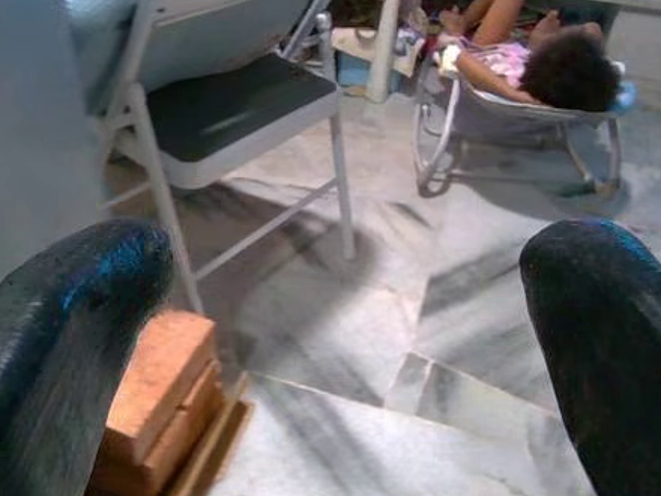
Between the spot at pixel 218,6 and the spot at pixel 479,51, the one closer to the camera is the spot at pixel 218,6.
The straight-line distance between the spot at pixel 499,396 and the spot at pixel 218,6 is 28.9 in.
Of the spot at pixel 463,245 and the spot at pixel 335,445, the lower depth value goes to the spot at pixel 335,445.
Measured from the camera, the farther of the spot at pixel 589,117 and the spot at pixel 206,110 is the spot at pixel 589,117.
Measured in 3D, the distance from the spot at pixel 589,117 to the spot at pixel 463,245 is 13.7 in.
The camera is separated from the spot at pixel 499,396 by 39.9 in.
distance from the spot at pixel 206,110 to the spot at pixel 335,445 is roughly 21.2 in
